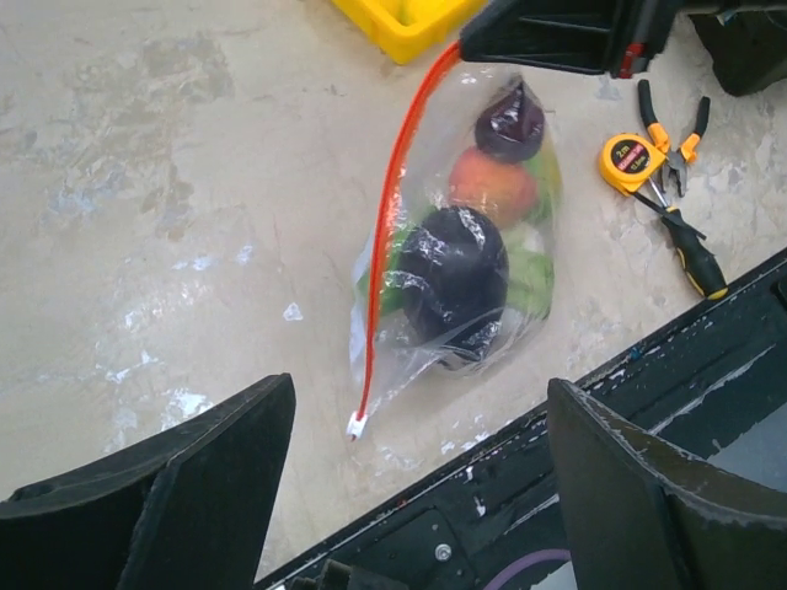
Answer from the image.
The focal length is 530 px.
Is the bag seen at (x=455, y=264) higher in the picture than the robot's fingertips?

Yes

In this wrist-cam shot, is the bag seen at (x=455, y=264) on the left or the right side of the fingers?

Right

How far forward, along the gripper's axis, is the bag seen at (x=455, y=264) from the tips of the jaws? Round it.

~6 inches

